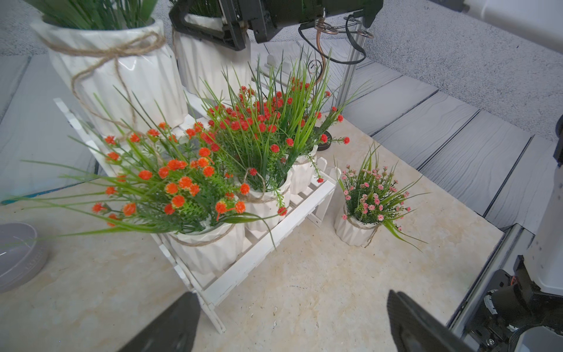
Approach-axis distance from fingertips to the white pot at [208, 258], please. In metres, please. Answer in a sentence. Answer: Only counting the approach direction, the white pot at [208, 258] is forward of the fingertip plane by 0.108 m.
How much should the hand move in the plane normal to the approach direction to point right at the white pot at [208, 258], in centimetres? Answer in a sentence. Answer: To center the white pot at [208, 258] on the tool axis, the gripper moves 9.3 cm to the left and 9.0 cm down.
